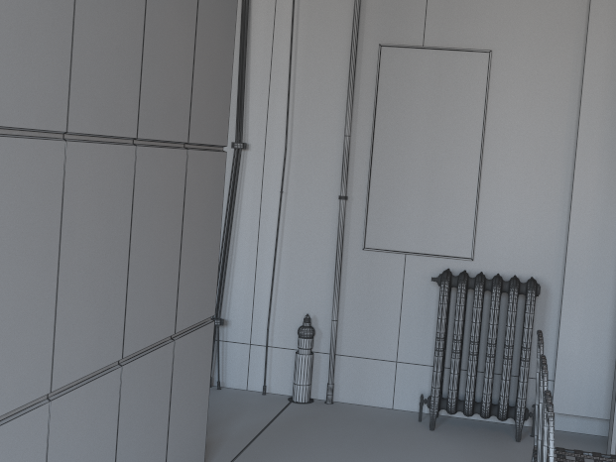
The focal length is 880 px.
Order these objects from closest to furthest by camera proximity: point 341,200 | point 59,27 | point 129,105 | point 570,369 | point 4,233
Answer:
1. point 4,233
2. point 59,27
3. point 129,105
4. point 570,369
5. point 341,200

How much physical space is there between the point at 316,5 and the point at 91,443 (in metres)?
3.47

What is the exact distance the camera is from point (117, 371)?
3.30 meters

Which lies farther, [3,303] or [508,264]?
[508,264]

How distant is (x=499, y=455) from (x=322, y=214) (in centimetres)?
189

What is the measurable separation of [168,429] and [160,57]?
1589 millimetres

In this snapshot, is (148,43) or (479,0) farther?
(479,0)

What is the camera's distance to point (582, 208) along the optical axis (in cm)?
522

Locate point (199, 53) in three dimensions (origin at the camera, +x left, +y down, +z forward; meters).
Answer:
(0.46, -0.76, 3.78)

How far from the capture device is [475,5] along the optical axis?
5462mm

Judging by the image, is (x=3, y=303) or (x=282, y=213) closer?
(x=3, y=303)

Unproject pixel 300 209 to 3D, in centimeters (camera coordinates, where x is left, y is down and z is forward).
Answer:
(5, -14, 581)

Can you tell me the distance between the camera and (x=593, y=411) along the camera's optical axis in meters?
5.29

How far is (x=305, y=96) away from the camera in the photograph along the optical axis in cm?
576

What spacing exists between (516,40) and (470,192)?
39.3 inches

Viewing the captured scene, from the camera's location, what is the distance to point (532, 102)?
17.8ft

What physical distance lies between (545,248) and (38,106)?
3.69 meters

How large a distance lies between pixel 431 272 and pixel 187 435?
2.15m

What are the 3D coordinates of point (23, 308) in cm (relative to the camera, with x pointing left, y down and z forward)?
(83, 23, 263)

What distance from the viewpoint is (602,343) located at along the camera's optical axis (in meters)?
5.25

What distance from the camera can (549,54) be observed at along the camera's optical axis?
537 centimetres

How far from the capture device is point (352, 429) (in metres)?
5.26

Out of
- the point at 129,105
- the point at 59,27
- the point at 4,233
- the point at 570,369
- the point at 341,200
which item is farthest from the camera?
the point at 341,200
